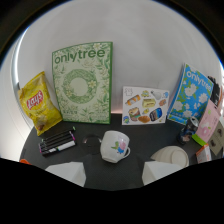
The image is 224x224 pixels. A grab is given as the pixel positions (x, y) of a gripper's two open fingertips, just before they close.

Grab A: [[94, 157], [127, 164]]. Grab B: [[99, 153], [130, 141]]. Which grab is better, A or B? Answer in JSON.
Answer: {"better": "B", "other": "slips"}

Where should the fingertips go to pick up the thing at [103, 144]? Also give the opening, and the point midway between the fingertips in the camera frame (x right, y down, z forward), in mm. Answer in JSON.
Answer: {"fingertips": [[97, 143], [130, 152]], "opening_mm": 90, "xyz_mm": [3, 91, 212]}

